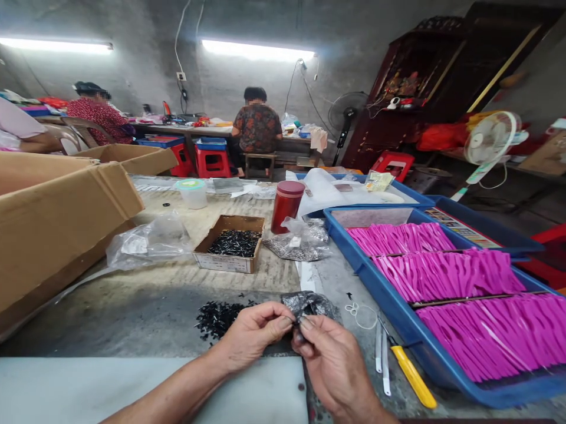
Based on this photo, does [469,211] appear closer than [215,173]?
Yes

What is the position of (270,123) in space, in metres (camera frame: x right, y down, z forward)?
(-0.118, -1.059, 1.661)

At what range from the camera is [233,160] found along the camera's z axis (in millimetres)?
2487

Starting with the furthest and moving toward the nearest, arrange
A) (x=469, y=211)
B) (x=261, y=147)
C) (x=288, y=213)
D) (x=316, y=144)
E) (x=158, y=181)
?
(x=316, y=144), (x=261, y=147), (x=469, y=211), (x=158, y=181), (x=288, y=213)

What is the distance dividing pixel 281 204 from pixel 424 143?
2393mm

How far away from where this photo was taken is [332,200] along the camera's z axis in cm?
58.1

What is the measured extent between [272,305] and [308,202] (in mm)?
380

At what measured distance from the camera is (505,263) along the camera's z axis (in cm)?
36.5

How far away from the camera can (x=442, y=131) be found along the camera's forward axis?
1.90m

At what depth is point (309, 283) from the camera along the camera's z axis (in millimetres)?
370

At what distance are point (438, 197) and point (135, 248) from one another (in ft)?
4.12

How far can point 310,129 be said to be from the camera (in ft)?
6.77

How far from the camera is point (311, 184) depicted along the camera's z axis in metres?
0.68

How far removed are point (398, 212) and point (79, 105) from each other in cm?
251.2

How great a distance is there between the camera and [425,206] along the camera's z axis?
626 mm

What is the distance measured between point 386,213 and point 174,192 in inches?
28.23

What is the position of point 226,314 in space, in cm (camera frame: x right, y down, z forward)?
(-9.3, 22.2, 29.2)

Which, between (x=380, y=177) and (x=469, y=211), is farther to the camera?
(x=469, y=211)

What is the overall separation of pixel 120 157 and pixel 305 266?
1.38 metres

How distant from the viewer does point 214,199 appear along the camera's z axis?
64.1 centimetres

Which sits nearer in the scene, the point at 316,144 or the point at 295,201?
the point at 295,201

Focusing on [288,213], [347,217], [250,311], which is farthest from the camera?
[347,217]

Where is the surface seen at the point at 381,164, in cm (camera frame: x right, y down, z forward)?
(117.6, -75.1, 227.2)
